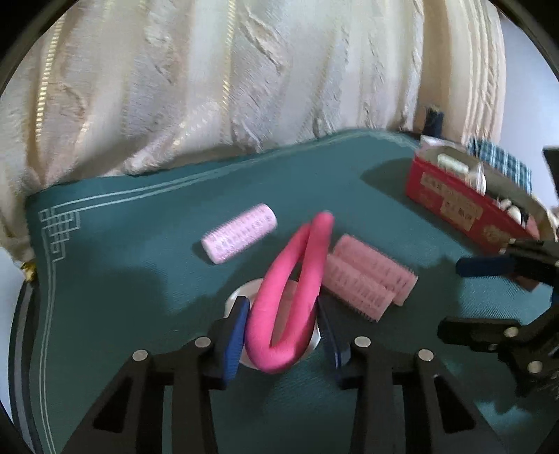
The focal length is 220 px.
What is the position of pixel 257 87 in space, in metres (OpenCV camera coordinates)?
(-0.036, -0.226, 0.248)

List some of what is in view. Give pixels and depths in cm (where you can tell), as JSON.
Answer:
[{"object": "folded hot-pink foam curler", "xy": [290, 297]}, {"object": "green mat", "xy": [140, 279], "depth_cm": 18.4}, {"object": "checked cloth", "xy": [503, 164]}, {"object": "tin", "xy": [454, 203], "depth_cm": 19.2}]

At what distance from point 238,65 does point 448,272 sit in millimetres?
363

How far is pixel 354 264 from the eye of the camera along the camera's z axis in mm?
155

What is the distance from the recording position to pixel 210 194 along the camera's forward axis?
28.2cm

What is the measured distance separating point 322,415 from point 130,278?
0.217 meters

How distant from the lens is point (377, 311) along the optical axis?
0.127 meters

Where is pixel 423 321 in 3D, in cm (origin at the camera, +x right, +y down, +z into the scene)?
(11.0, 6.0, 13.4)

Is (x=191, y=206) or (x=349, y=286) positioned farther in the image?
(x=191, y=206)

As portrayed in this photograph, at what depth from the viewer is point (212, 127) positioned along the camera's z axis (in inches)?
10.60

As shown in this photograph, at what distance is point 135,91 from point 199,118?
11.4 cm

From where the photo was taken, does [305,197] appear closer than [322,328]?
No

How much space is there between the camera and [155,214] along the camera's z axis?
0.258 metres

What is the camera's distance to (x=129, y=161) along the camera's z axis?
0.836 ft

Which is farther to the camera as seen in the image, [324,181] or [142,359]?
[324,181]

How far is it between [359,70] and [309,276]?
0.478 meters

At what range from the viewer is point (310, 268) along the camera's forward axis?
0.125 metres

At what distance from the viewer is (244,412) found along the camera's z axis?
0.104 metres
